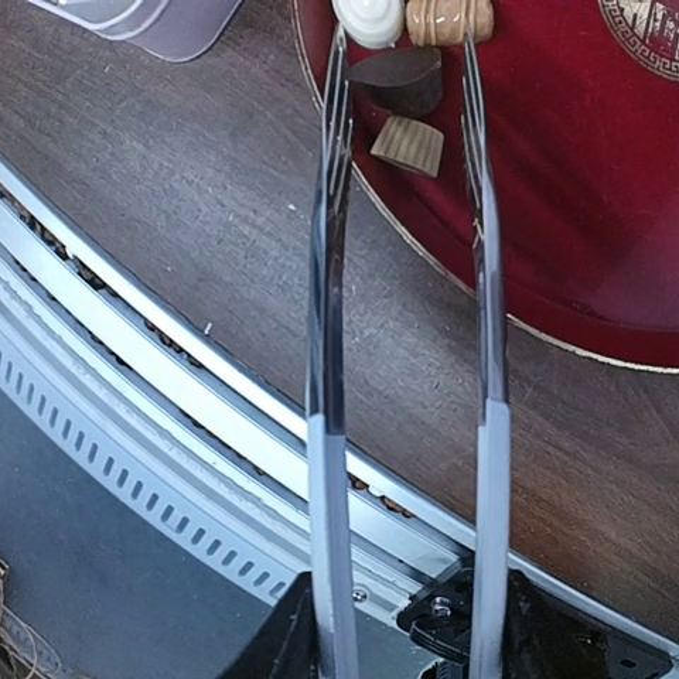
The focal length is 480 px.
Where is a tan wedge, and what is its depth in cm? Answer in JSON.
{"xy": [409, 144], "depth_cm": 15.8}
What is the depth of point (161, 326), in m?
0.21
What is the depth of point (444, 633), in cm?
24.5
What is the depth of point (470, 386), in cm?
20.5
